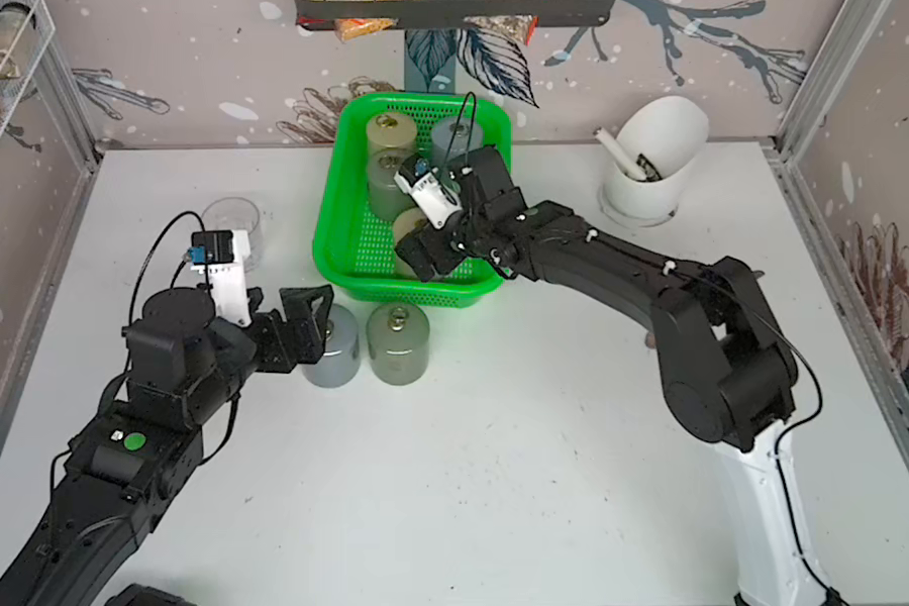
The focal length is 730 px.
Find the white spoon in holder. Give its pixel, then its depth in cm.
(601, 133), 103.8 cm
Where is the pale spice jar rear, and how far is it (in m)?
(2, 40), 0.864 m
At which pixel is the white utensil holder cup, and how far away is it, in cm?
(665, 135), 106.9 cm
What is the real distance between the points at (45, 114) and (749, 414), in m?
1.068
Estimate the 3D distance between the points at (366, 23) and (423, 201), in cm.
23.1
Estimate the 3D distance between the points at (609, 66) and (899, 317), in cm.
54.4
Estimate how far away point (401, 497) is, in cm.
86.1
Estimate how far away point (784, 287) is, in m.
1.050
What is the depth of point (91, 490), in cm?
52.6
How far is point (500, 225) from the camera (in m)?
0.781
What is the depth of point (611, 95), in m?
1.216
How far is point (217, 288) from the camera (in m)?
0.677
